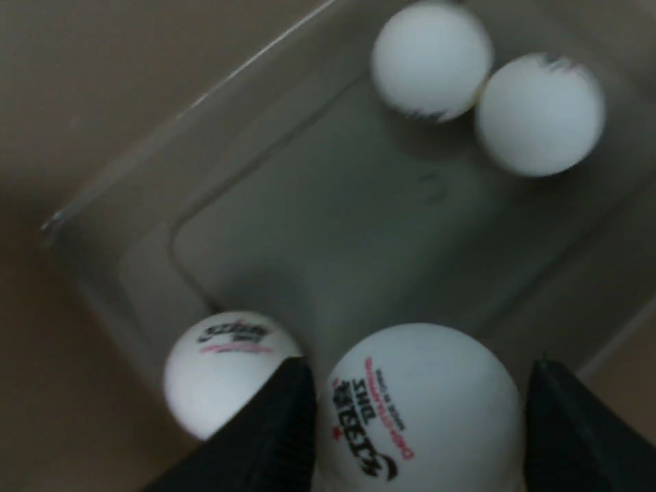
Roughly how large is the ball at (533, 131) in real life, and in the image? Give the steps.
True size ≈ 4.0 cm
Edge pixels: (515, 173), (566, 58)
Size in the image = sqrt((566 - 515)^2 + (173 - 58)^2) = 126 px
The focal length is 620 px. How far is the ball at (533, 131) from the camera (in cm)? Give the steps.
Distance = focal length * true size / size in the image = 620 * 4.0 / 126 = 19.7 cm
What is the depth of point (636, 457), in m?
0.082
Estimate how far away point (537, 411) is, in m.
0.098
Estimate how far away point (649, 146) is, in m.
0.233
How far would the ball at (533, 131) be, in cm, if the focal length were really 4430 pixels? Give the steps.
Distance = focal length * true size / size in the image = 4430 * 4.0 / 126 = 140.6 cm
